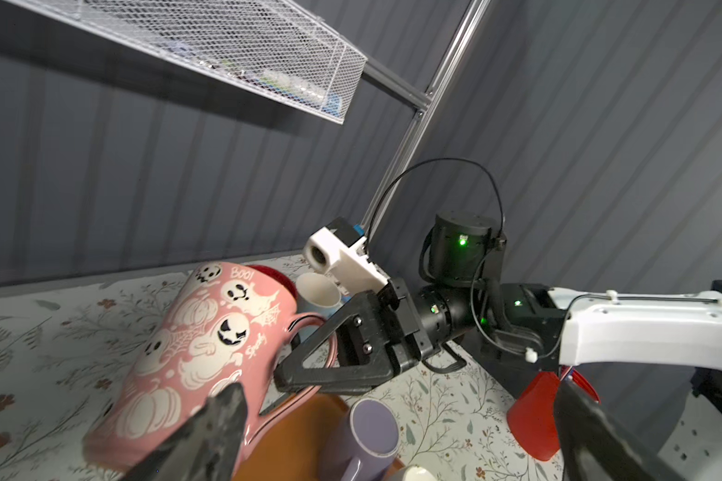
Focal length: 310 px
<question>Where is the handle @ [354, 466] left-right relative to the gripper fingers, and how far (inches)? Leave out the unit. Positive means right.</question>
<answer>-1.9</answer>
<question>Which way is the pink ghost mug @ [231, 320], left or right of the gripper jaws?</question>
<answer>left</answer>
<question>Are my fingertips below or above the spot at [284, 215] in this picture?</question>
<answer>below</answer>
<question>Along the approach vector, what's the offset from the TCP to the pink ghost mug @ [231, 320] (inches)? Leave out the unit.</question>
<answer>3.9</answer>
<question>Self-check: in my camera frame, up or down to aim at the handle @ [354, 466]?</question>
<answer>down</answer>
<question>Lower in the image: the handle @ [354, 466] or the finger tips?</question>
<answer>the handle @ [354, 466]</answer>
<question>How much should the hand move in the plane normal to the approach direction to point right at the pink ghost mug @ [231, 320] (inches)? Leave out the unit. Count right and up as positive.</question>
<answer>(-4.4, -2.4)</answer>
